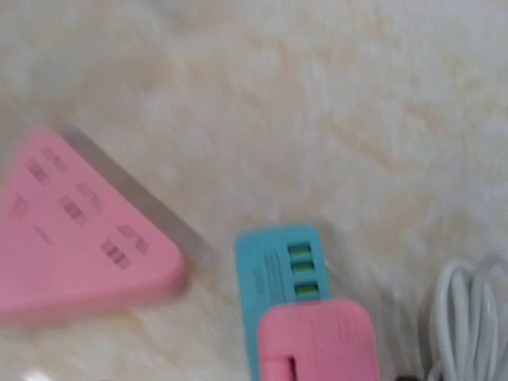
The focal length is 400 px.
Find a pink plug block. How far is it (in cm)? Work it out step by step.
Pixel: (316, 340)
Opposite edges: (259, 340), (374, 340)
Size in the image = 374 - 259 = 115 px
Actual size ≈ 5.6 cm
Depth = focal length · actual size / size in the image = 400 · 5.6 / 115 = 19.5 cm
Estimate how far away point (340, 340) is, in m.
0.185
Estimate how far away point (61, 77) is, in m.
0.324
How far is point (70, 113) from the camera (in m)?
0.308
